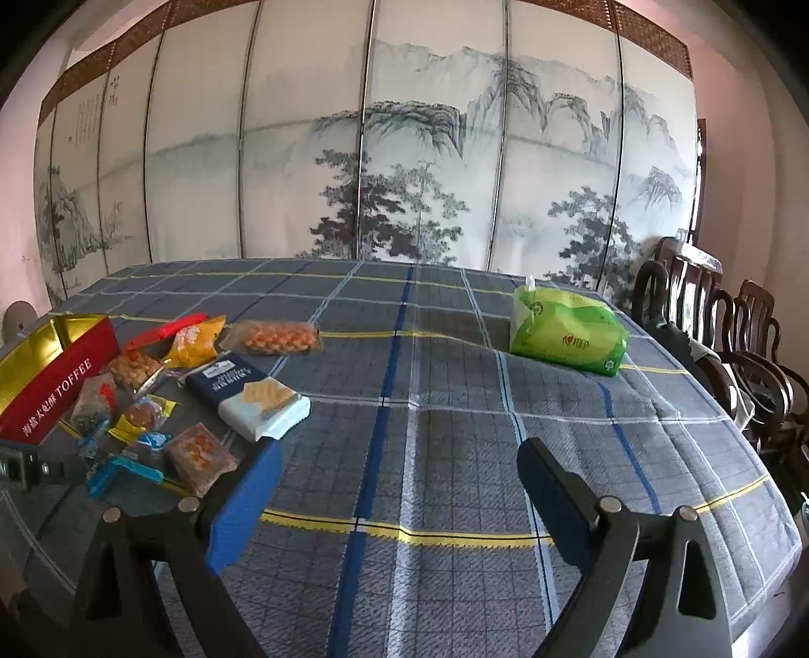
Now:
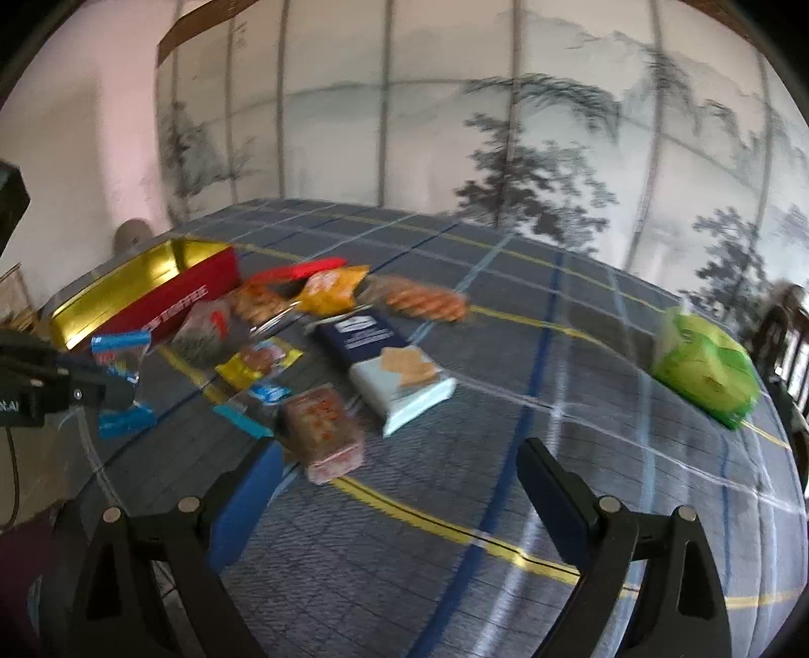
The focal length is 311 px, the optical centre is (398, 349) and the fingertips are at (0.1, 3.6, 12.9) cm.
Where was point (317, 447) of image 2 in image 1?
[199, 476]
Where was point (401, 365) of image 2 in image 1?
[261, 395]
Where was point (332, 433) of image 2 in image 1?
[210, 462]
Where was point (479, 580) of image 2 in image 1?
[370, 561]
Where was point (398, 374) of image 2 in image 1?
[259, 403]
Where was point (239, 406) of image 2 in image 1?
[133, 456]
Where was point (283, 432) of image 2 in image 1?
[172, 471]
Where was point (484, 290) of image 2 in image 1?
[335, 317]
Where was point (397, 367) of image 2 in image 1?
[258, 397]
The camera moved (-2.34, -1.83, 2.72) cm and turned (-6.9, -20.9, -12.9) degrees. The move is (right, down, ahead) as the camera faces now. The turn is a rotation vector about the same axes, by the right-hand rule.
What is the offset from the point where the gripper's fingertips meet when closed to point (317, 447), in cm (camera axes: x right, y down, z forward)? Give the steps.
Match in image 1: (199, 476)
Lens distortion: too large to triangulate
Depth by eye ≈ 14.6 cm
Right of the camera ≈ -4.0 cm
Down from the camera ≈ 4.9 cm
Offset = (right, down, depth) − fingertips = (-4.0, 4.9, 14.6) − (0.1, 3.6, 12.9) = (-4.1, 1.3, 1.7) cm
Is that point where the fingertips would close? maybe
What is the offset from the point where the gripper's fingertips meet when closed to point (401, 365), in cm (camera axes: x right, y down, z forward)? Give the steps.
Match in image 1: (261, 395)
Lens distortion: small
Corrected for the turn = (261, 395) rotated by (6.9, 20.9, 12.9) degrees = (380, 338)
Shift in y = 338 − 365 = -27 px
Pixels from centre = 338 − 349 = -11 px
Depth = (focal length × move down − pixels from centre × move ahead) ÷ shift = (311 × (-1.83) − (-11) × 2.72) ÷ (-27) = (-569.13 − (-29.92)) ÷ (-27) = -539.21 ÷ (-27) = 20.0 cm
Right of the camera = (x − centre x) × depth ÷ focal length = (401 − 398) × 20.0 ÷ 311 = 0.2 cm
Down from the camera = (y − centre y) × depth ÷ focal length = (365 − 349) × 20.0 ÷ 311 = 1.0 cm
Offset = (right, down, depth) − fingertips = (0.2, 1.0, 20.0) − (0.1, 3.6, 12.9) = (0.1, -2.6, 7.1) cm
Is that point where the fingertips would close? no
